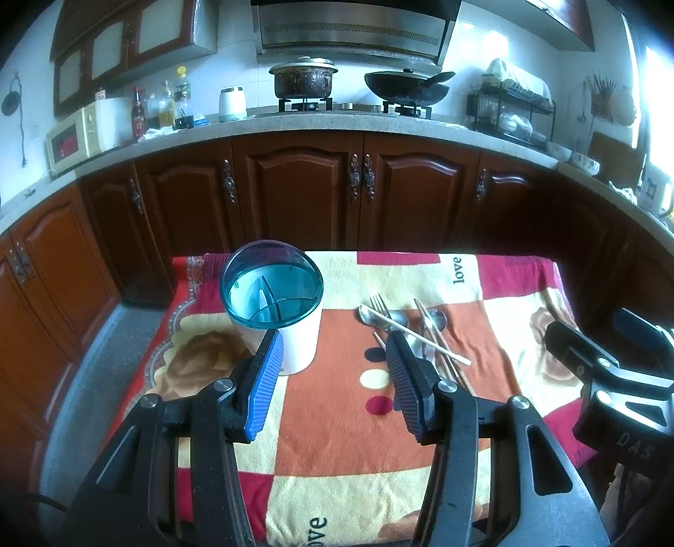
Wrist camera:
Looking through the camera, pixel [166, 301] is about 105.3 centimetres away.
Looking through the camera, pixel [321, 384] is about 31.9 centimetres away.
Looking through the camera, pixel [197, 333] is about 38.0 centimetres away.
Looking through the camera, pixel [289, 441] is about 25.3 centimetres away.
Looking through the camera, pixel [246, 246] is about 31.3 centimetres away.
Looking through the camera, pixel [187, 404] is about 7.0 centimetres away.
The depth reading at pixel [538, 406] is 25.5 centimetres.
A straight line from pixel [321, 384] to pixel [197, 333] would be 22.2 centimetres long.
